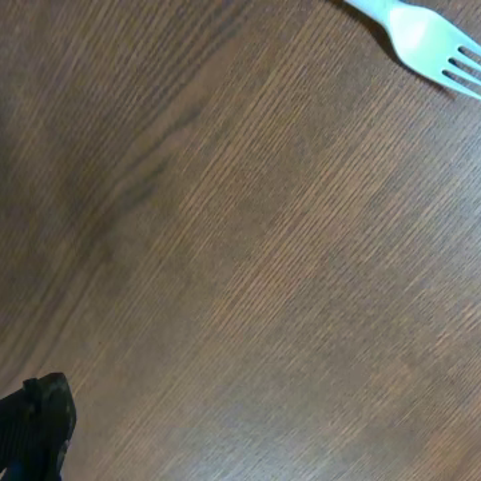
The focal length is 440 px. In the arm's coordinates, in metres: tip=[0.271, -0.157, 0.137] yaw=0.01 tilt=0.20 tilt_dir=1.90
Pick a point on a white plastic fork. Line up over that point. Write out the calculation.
White plastic fork: at (429, 42)
Going straight down, the gripper lands at: (300, 239)
Offset right in the image ≈ 0.059 m
Offset up in the image ≈ 0.099 m
Image right, in the arm's axes = (cos(yaw), sin(yaw)) = (cos(0.01), sin(0.01)) = (1.000, 0.010)
Image up, in the arm's axes = (-sin(yaw), cos(yaw)) = (-0.010, 1.000)
Move = offset right · image right + offset up · image up = 0.059 · (1.000, 0.010) + 0.099 · (-0.010, 1.000) = (0.058, 0.100) m
Goal = tip + move = (0.271, -0.157) + (0.058, 0.100) = (0.329, -0.057) m
Length of the move = √(0.058² + 0.100²) = 0.116 m
Lined up before the move (within 0.02 m)? 0.116 ≥ 0.02, so no
